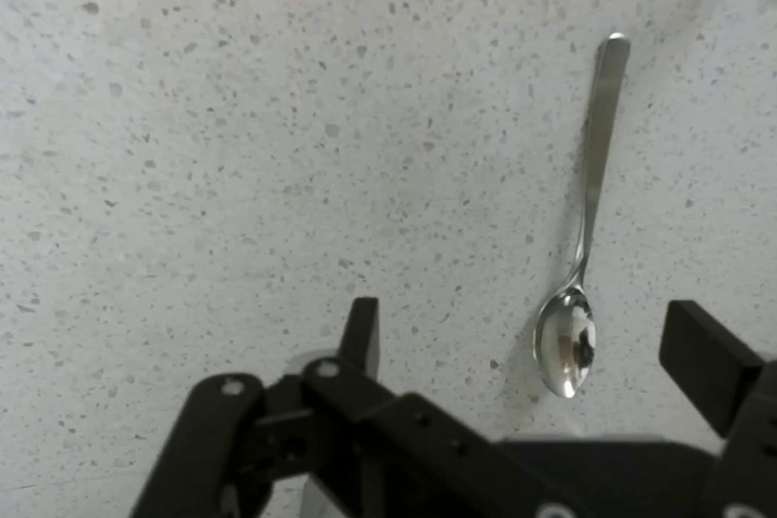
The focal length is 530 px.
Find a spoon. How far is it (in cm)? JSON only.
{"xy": [565, 328], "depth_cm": 24.8}
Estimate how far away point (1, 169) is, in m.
0.18
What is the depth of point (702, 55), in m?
0.23
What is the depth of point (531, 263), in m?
0.25
